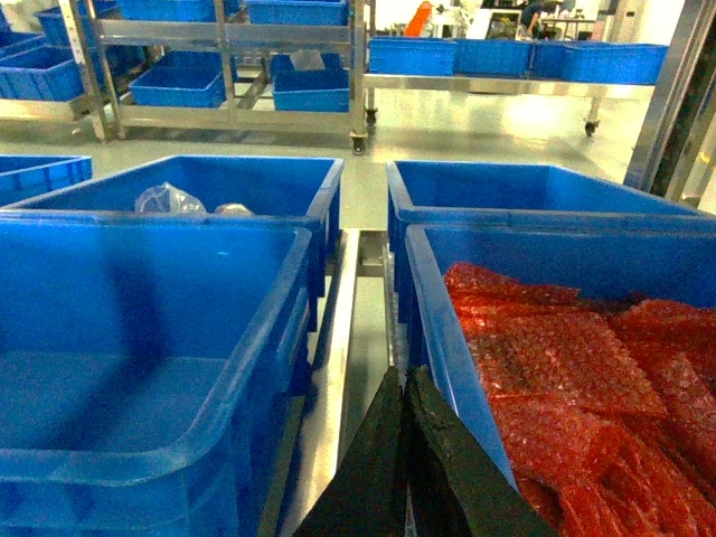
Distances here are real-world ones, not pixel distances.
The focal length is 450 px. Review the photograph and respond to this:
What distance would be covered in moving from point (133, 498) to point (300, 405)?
29.5cm

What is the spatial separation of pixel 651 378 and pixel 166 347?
0.48 metres

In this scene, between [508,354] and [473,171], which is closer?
[508,354]

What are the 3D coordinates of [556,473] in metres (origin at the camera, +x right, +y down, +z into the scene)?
(0.117, 0.122, 0.275)

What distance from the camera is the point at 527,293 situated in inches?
17.61

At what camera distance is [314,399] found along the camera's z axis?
469 millimetres

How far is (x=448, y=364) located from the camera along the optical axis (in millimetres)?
242

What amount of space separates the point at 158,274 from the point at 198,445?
34.6 cm

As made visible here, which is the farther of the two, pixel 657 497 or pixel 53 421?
pixel 53 421

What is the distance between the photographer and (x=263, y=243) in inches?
18.11

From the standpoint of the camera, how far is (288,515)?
344 mm

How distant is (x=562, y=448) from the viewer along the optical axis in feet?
0.93

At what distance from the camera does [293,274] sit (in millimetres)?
353

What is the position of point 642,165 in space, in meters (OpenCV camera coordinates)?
(0.463, -0.187, 0.750)

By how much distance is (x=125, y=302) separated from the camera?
1.608 feet

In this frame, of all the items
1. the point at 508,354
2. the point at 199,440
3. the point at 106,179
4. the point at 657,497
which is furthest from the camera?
the point at 106,179

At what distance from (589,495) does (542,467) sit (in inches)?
1.16

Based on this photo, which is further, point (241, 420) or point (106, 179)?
point (106, 179)

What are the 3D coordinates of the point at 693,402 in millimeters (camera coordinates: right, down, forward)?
(244, 94, 335)

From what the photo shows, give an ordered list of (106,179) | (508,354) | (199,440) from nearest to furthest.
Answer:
(199,440)
(508,354)
(106,179)

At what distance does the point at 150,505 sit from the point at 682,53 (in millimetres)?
841

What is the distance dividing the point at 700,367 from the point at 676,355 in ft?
0.09

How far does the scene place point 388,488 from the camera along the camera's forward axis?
0.07m
